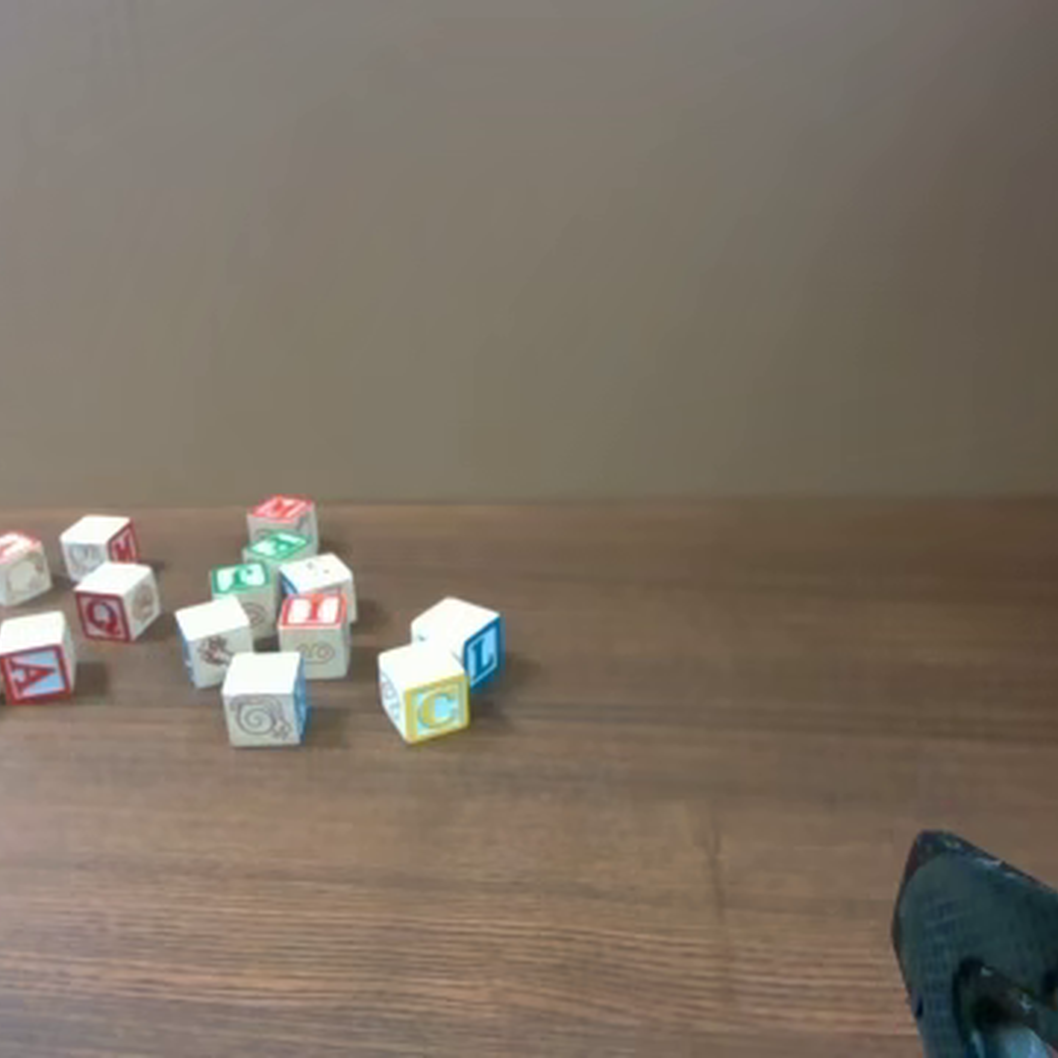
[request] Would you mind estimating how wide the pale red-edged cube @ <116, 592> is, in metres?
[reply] 0.041 m.
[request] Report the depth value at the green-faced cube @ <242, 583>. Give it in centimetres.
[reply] 48.4 cm.
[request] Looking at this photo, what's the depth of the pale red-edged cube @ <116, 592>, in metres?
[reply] 0.487 m.
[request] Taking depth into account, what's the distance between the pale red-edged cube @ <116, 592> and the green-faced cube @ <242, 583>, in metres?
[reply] 0.066 m.
